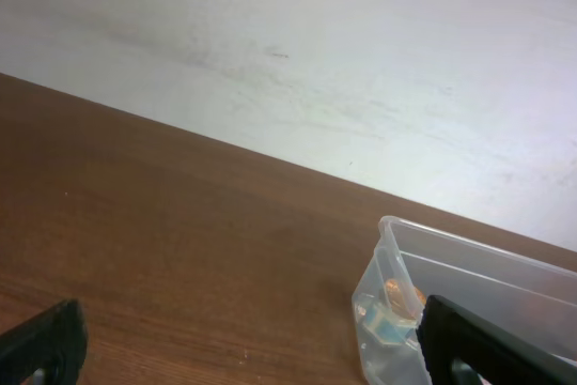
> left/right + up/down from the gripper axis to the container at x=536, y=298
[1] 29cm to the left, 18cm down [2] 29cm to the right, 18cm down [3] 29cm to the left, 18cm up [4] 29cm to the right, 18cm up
[2]
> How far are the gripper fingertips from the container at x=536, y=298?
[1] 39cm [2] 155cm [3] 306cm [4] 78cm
[1]
